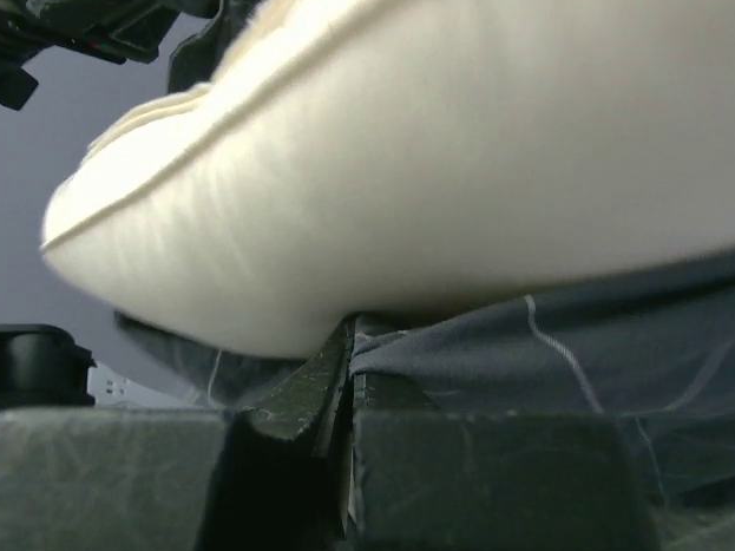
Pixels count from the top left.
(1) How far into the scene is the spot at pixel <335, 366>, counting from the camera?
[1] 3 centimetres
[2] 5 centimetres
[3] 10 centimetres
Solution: 3
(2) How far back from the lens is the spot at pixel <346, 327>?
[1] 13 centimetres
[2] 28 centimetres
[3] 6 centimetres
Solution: 1
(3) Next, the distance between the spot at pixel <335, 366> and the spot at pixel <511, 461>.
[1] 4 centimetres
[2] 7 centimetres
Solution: 2
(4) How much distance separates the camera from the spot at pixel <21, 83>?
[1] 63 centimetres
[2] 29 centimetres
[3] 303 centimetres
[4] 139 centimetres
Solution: 2
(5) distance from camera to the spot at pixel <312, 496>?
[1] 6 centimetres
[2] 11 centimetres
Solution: 1
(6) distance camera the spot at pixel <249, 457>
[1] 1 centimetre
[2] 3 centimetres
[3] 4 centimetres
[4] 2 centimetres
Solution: 3
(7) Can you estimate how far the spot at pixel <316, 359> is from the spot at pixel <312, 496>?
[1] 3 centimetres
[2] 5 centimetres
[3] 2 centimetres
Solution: 2
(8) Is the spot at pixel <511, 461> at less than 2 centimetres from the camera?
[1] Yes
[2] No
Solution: 2
